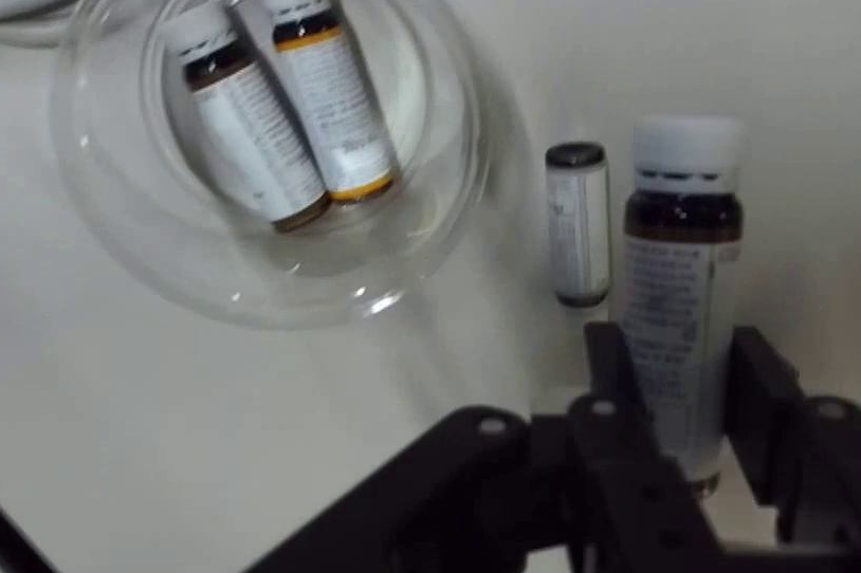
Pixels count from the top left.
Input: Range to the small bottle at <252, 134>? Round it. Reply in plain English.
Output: That's 0.26 m.
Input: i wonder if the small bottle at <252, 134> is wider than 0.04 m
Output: No
